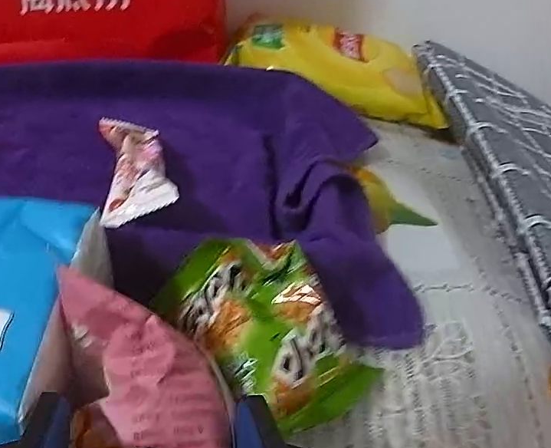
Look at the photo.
How far away does the spot at pixel (336, 58) sit from the point where this was shot?
A) 94 millimetres B) 47 millimetres C) 187 millimetres D) 374 millimetres
D
How far away does the spot at pixel (8, 144) sit from the point where this was shot?
A) 543 millimetres B) 1041 millimetres C) 283 millimetres
C
How far away does the spot at pixel (444, 114) sit from the point where this was shot?
A) 2790 millimetres B) 732 millimetres C) 1429 millimetres D) 375 millimetres
D
How far away does the spot at pixel (362, 313) sit from the point where this was shot?
A) 99 millimetres B) 71 millimetres C) 195 millimetres D) 139 millimetres
C
How far away does the spot at pixel (44, 121) sit from the point where this was shot?
A) 311 millimetres B) 170 millimetres
A
How far away does the spot at pixel (477, 436) sit from the point where this was shot?
A) 356 millimetres B) 166 millimetres
B
Give an estimate of the distance between the spot at pixel (362, 313) and the spot at pixel (477, 436).
A) 46 millimetres B) 72 millimetres
B
